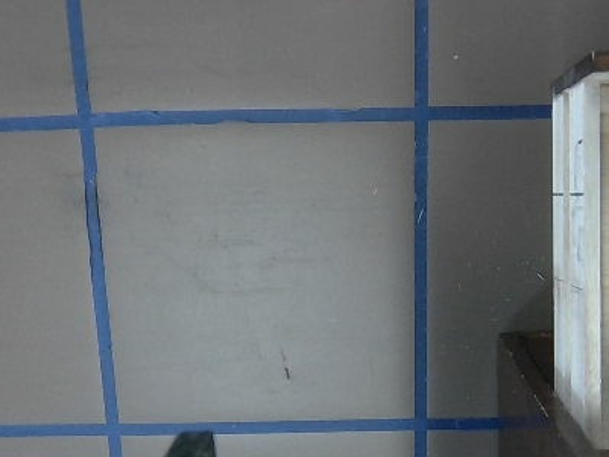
Prompt: How far apart, point to point, are the surface at (90, 390) and the surface at (240, 182)?
Response: 7.8 inches

Prompt: Give an estimate of the distance between the surface at (345, 161) and the surface at (539, 208).
Response: 5.7 inches

Prompt: Camera distance of the surface at (313, 216)?
Response: 20.4 inches

Prompt: How far is the surface at (313, 216) to the surface at (369, 271)?
Response: 2.3 inches

